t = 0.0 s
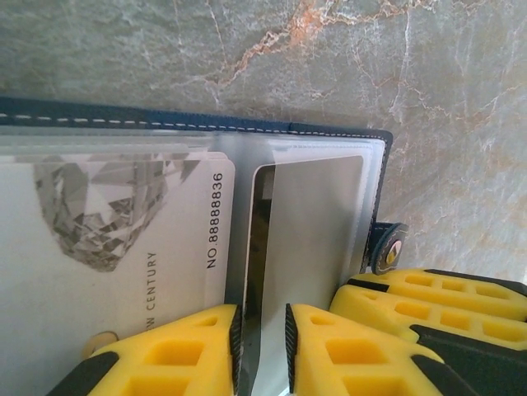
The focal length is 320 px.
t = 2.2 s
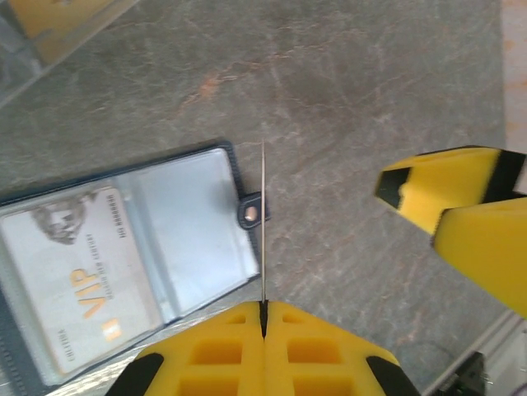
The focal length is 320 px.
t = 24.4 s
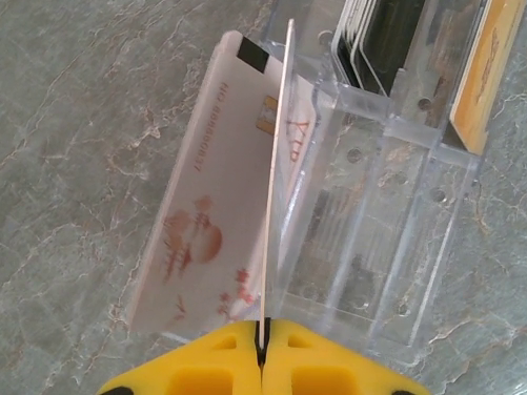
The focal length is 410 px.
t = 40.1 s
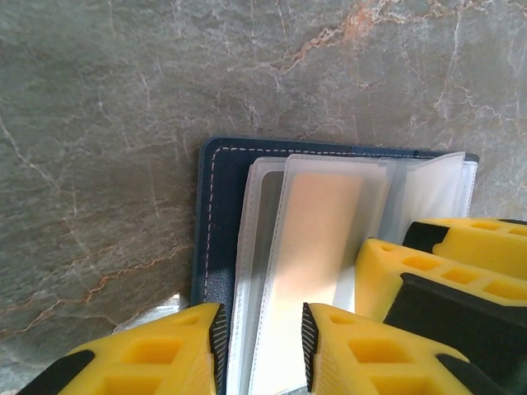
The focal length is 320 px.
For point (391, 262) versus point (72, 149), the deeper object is point (391, 262).
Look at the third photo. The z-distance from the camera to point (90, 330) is 24 centimeters.
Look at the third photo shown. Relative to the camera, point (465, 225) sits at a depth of 21 centimeters.
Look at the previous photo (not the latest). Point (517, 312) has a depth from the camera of 21 centimeters.
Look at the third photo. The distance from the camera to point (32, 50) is 25 centimeters.
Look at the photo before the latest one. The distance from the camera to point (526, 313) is 21 centimeters.
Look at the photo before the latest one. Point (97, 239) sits 24 centimeters from the camera.
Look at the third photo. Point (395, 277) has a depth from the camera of 22 centimeters.
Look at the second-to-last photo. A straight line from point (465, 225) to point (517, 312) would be 5 centimeters long.
